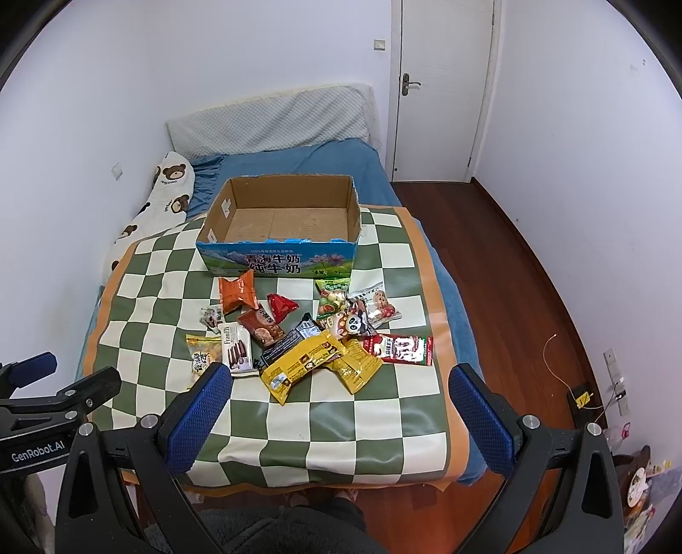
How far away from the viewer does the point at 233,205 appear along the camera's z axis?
68.6 cm

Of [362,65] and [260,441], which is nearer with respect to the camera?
[260,441]

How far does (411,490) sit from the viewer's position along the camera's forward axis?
0.880 m

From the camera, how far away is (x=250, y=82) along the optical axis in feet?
4.203

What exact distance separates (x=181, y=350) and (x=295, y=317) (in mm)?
275

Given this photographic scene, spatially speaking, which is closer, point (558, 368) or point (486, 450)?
point (486, 450)

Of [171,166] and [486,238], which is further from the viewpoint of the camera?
[486,238]

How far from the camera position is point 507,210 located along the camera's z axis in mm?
1739

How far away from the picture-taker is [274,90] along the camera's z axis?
1.364m

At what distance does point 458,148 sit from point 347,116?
3.274 ft

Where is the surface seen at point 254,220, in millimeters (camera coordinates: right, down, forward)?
(-231, -186, 682)

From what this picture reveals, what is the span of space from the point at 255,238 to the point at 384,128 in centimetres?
160.3

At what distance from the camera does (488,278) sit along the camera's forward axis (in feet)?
5.030

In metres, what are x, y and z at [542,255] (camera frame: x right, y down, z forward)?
(1.422, -0.231, 1.421)

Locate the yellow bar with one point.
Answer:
[301,364]

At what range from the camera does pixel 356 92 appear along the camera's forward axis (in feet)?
4.611

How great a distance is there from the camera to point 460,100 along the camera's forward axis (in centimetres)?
146.6

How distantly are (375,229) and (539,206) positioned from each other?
147.5cm
